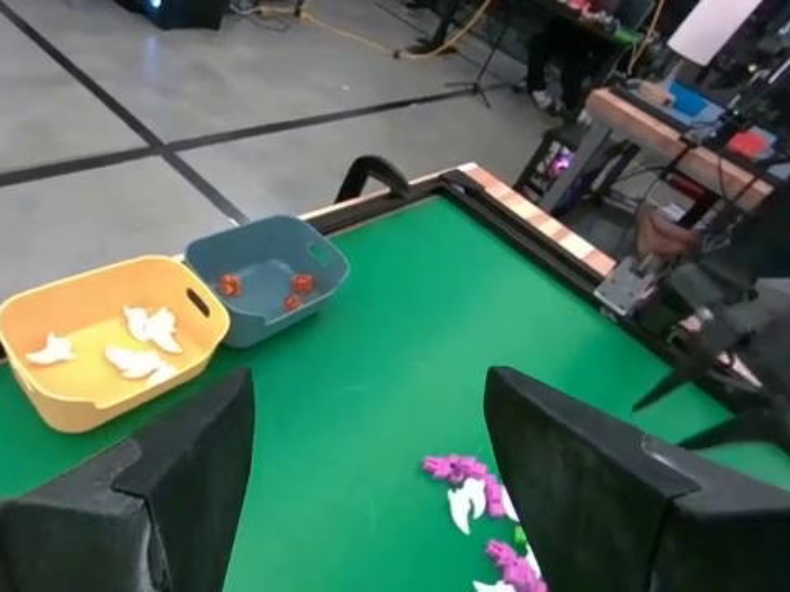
1. Let's figure out how wide the orange tray at [69, 314] is.
Around 5.9in.
2. What's nearer the camera in this picture, the blue tray at [270, 249] or the orange tray at [69, 314]?
The orange tray.
